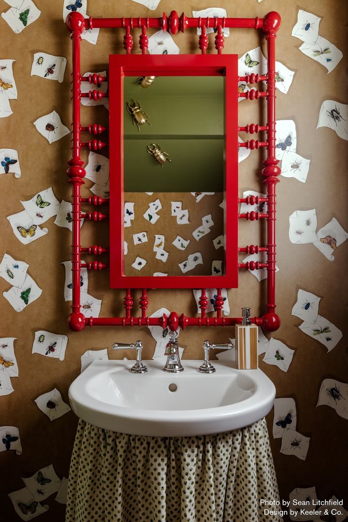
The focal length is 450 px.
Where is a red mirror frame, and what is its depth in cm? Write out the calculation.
Location: (117, 162)
Edge pixels: (172, 56), (172, 287)
Size in pixels = 287 - 56 = 231 px
Physical size ≈ 72.3 cm
Distance from the camera = focal length · physical size / size in pixels = 450 · 72.3 / 231 = 140.8 cm
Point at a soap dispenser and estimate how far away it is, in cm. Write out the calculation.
Location: (246, 343)
Edge pixels: (246, 308), (247, 369)
Size in pixels = √((247 - 246)² + (369 - 308)²) = 61 px
Physical size ≈ 18.0 cm
Distance from the camera = focal length · physical size / size in pixels = 450 · 18.0 / 61 = 132.8 cm
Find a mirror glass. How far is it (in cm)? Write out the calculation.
Location: (173, 176)
Edge pixels: (173, 77), (173, 274)
Size in pixels = 274 - 77 = 197 px
Physical size ≈ 62.3 cm
Distance from the camera = focal length · physical size / size in pixels = 450 · 62.3 / 197 = 142.3 cm
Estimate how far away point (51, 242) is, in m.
1.44
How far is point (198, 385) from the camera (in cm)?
130.1
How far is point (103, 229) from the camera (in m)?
1.43
